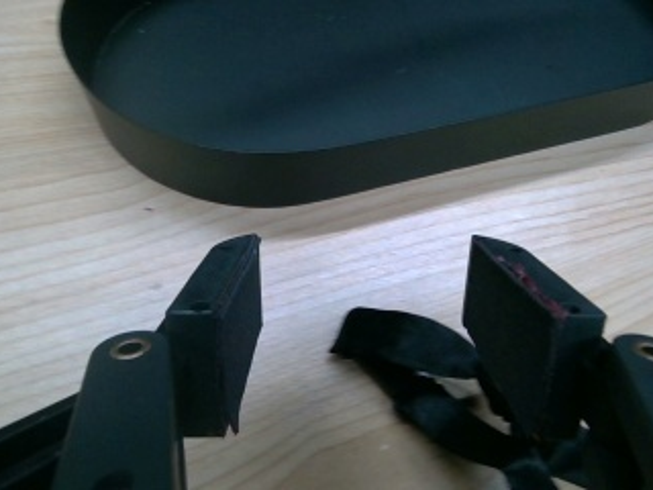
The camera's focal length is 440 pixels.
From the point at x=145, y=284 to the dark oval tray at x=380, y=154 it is 89 mm.
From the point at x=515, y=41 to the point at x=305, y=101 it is 114 mm.
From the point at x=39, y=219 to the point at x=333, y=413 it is 120 mm.
